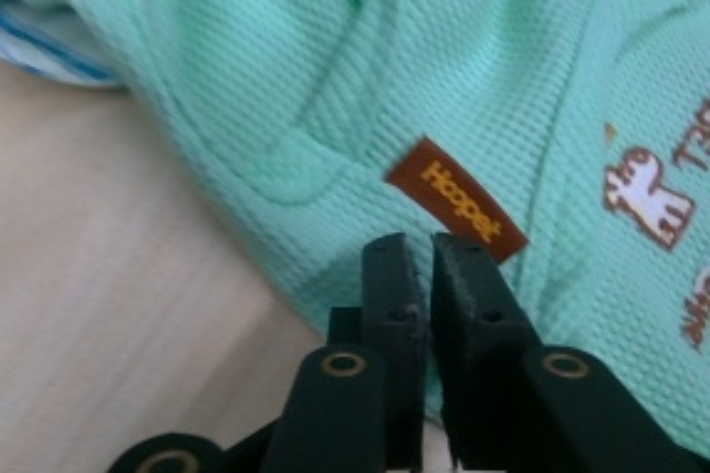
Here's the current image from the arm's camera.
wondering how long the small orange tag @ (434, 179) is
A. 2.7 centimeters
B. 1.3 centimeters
A
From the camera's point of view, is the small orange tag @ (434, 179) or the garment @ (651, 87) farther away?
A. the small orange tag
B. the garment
B
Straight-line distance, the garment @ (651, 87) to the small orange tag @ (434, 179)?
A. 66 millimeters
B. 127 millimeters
A
